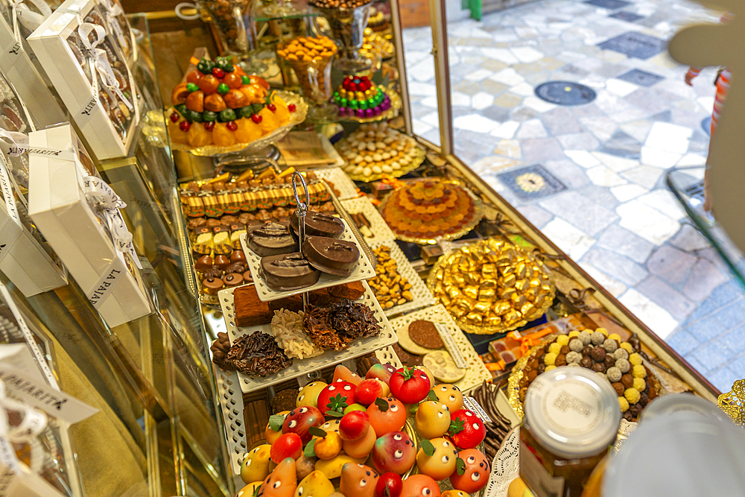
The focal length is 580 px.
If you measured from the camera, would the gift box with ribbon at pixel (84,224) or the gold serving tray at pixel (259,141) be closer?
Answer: The gift box with ribbon, by the look of it.
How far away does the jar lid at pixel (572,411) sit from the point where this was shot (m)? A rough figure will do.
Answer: I'd say 0.44 meters.
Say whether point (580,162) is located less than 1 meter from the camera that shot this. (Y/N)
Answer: N
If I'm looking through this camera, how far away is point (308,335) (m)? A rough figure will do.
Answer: The camera is 0.68 meters from point (308,335).
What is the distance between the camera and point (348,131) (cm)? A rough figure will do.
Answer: About 137 centimeters from the camera.
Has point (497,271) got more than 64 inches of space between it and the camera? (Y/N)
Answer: N
